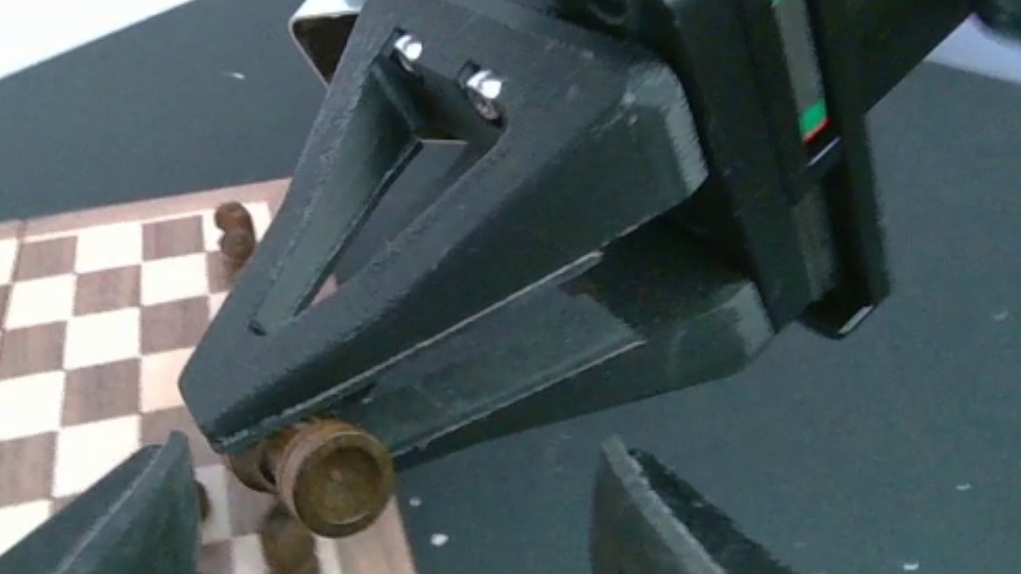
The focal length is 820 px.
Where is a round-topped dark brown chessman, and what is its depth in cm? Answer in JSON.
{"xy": [335, 476], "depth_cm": 11.1}
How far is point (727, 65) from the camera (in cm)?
9.7
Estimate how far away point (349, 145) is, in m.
0.13
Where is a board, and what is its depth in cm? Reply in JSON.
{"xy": [19, 351], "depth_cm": 33.7}
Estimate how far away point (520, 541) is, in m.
0.29
